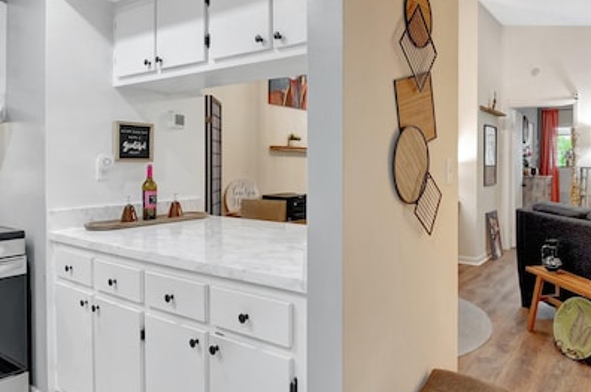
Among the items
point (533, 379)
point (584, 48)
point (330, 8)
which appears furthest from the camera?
point (584, 48)

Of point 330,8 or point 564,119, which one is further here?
point 564,119

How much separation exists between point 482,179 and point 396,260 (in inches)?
184

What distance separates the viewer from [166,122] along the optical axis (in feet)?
9.88

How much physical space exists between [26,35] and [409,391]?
2.69 meters

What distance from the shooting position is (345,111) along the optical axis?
1.28 meters

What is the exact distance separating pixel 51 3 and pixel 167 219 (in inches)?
52.1

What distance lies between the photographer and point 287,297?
150 centimetres

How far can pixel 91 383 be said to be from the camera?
7.88 feet

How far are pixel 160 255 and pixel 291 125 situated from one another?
12.4ft

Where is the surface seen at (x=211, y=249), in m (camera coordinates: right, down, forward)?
(-0.33, 0.21, 1.95)

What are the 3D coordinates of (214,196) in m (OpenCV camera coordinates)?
(-0.73, -0.01, 4.38)

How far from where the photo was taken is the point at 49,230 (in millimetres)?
2597

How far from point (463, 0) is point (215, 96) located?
11.2 ft

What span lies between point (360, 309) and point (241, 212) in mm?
2828

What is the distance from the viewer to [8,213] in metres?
2.91

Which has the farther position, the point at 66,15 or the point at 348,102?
the point at 66,15

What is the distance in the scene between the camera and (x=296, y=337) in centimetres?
149

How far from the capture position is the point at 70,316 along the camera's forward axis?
2.51 metres

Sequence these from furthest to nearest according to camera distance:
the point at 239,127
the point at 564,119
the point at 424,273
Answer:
the point at 564,119, the point at 239,127, the point at 424,273

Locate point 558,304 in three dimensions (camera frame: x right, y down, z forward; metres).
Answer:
(1.99, 0.82, 3.34)

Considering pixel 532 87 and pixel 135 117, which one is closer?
pixel 135 117

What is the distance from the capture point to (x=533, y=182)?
807 cm
